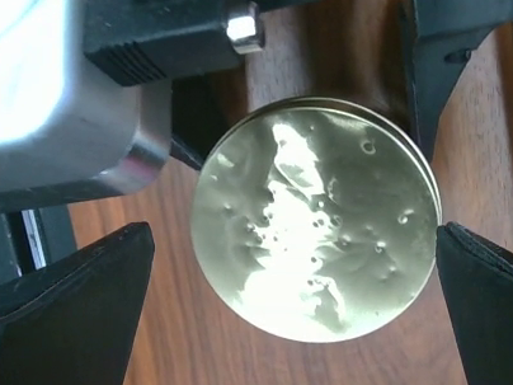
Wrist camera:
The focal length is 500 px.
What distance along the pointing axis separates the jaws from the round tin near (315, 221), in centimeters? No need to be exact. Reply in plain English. Estimated 1cm.
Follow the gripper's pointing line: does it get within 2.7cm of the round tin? yep
